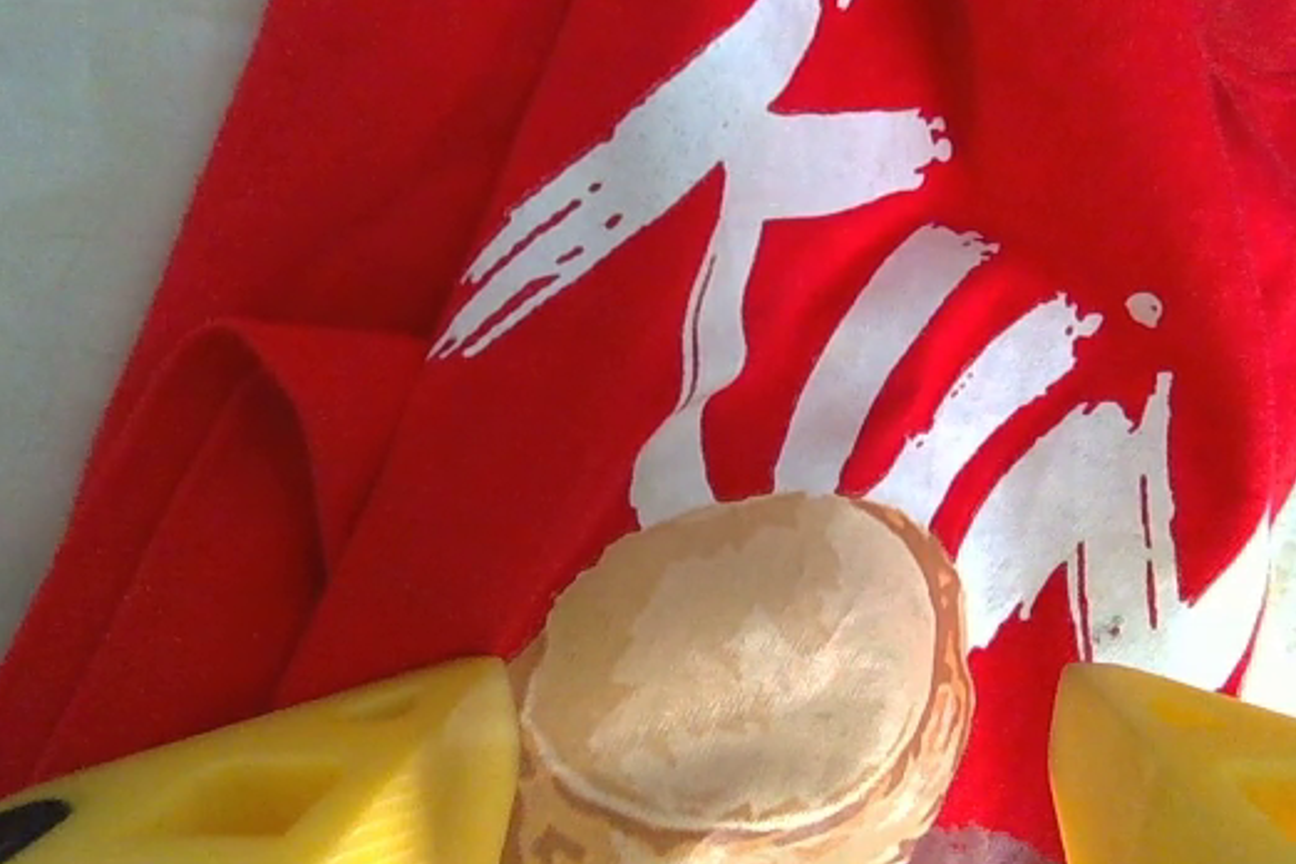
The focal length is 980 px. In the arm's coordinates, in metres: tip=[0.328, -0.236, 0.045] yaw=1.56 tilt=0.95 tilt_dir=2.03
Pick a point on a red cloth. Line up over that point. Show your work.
Red cloth: at (919, 182)
Spot straight below the gripper: (703, 682)
Gap right in the image ≈ 0.052 m
Gap up in the image ≈ 0.056 m
Image right, in the arm's axes = (cos(yaw), sin(yaw)) = (cos(1.56), sin(1.56)) = (0.011, 1.000)
Image up, in the arm's axes = (-sin(yaw), cos(yaw)) = (-1.000, 0.011)
Move = gap right × image right + gap up × image up = 0.052 × (0.011, 1.000) + 0.056 × (-1.000, 0.011) = (-0.055, 0.053) m
New position = tip + move = (0.328, -0.236) + (-0.055, 0.053) = (0.273, -0.183) m
Length of the move = √((-0.055)² + 0.053²) = 0.076 m
Lined up to begin with (within 0.02 m)? 0.076 ≥ 0.02, so no
